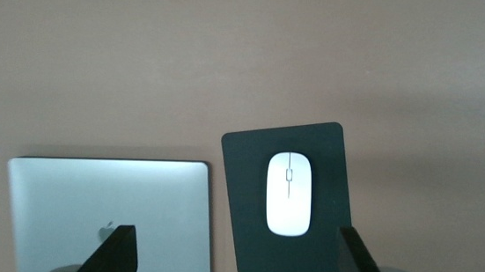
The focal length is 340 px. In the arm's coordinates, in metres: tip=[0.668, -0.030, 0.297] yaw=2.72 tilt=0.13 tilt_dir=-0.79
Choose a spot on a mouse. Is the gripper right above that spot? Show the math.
Mouse: pixel (289, 171)
Where the gripper would land: (276, 153)
Offset right in the picture ≈ 0.017 m
Offset up in the picture ≈ -0.022 m
Picture right, in the arm's axes = (cos(yaw), sin(yaw)) = (cos(2.72), sin(2.72)) = (-0.912, 0.409)
Picture up, in the arm's axes = (-sin(yaw), cos(yaw)) = (-0.409, -0.912)
Move = offset right × picture right + offset up × picture up = 0.017 × (-0.912, 0.409) + (-0.022) × (-0.409, -0.912) = (-0.007, 0.027) m
New position = tip + move = (0.668, -0.030) + (-0.007, 0.027) = (0.661, -0.003) m
Distance to move = √((-0.007)² + 0.027²) = 0.028 m
Lined up (within 0.02 m)? 0.028 ≥ 0.02, so no
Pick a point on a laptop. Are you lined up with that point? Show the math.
Laptop: pixel (68, 202)
Where the gripper would land: (276, 153)
Offset right in the picture ≈ -0.305 m
Offset up in the picture ≈ -0.073 m
Picture right, in the arm's axes = (cos(yaw), sin(yaw)) = (cos(2.72), sin(2.72)) = (-0.912, 0.409)
Picture up, in the arm's axes = (-sin(yaw), cos(yaw)) = (-0.409, -0.912)
Move = offset right × picture right + offset up × picture up = -0.305 × (-0.912, 0.409) + (-0.073) × (-0.409, -0.912) = (0.308, -0.058) m
New position = tip + move = (0.668, -0.030) + (0.308, -0.058) = (0.976, -0.088) m
Distance to move = √(0.308² + (-0.058)²) = 0.313 m
Lined up (within 0.02 m)? 0.313 ≥ 0.02, so no
